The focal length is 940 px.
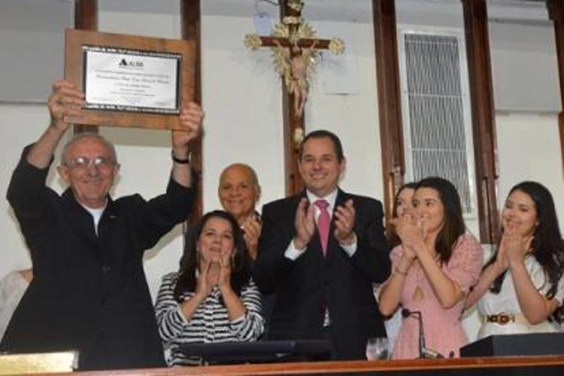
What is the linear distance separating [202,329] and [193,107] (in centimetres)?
83

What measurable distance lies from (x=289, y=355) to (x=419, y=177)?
125 inches

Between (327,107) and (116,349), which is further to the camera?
(327,107)

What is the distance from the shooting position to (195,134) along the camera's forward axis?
2.98 metres

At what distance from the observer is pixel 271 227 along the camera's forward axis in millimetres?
3508

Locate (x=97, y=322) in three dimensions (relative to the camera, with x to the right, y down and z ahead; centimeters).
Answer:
(-57, 42, 291)

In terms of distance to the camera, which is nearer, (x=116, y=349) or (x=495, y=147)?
(x=116, y=349)

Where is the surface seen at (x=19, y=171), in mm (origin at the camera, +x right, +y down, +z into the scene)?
(-801, -52, 2883)

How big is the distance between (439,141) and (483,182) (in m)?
0.35

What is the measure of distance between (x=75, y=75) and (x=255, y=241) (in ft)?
3.60

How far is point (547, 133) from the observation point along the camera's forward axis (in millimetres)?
5703

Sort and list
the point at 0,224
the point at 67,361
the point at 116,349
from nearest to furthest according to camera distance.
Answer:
the point at 67,361 → the point at 116,349 → the point at 0,224

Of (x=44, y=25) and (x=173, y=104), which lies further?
(x=44, y=25)

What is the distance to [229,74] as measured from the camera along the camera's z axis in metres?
5.31

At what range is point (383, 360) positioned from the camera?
2.21m

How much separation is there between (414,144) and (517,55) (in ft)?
3.02

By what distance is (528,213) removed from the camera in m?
3.48

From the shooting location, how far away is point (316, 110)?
5.38m

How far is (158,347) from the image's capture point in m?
3.00

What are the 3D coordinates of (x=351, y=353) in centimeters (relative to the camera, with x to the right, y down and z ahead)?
(24, 57, 328)

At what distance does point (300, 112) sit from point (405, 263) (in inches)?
76.4

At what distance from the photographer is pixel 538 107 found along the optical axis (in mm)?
5672

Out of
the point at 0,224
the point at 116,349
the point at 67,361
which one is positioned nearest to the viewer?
the point at 67,361
